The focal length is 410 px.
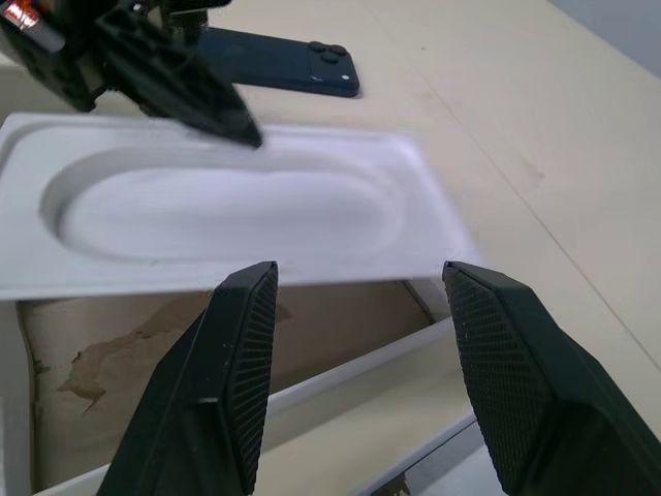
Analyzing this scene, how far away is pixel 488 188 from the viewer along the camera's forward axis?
304 millimetres

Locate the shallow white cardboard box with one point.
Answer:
(309, 358)

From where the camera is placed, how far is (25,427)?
14.2 cm

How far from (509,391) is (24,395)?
16.5 cm

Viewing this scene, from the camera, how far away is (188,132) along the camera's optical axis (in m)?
0.17

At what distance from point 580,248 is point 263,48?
0.961 feet

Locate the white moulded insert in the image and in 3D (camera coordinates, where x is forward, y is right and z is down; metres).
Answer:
(206, 212), at (0.155, -0.045, -0.013)

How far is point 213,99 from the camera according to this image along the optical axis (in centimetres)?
15.5

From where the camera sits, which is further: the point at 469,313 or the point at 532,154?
the point at 532,154

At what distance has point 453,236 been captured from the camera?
174mm

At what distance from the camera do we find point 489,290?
0.255 feet

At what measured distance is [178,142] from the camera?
0.534ft

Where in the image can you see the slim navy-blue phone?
[276,61]

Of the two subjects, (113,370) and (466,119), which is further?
(466,119)

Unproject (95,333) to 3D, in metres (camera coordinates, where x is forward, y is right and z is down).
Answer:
(0.169, -0.096, 0.036)

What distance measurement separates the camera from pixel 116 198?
0.15 meters

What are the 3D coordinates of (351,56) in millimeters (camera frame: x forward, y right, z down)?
(396, 25, -186)

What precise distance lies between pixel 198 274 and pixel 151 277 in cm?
1.5

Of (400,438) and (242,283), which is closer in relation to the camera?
(242,283)

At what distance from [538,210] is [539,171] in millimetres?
51
